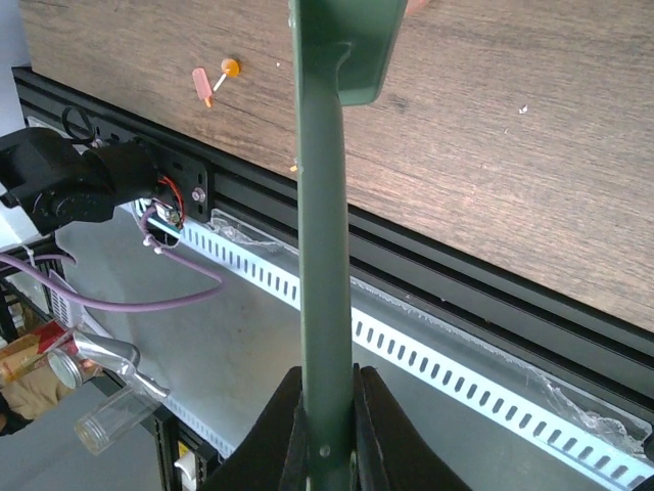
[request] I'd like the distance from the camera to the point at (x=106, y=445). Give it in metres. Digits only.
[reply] 0.622
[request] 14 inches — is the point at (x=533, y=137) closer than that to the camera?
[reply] yep
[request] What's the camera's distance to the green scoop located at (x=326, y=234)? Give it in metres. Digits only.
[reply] 0.074
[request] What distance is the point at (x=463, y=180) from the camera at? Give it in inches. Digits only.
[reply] 10.8
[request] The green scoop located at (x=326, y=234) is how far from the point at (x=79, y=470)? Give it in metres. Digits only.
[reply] 3.657
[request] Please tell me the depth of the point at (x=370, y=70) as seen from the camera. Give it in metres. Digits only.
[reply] 0.105
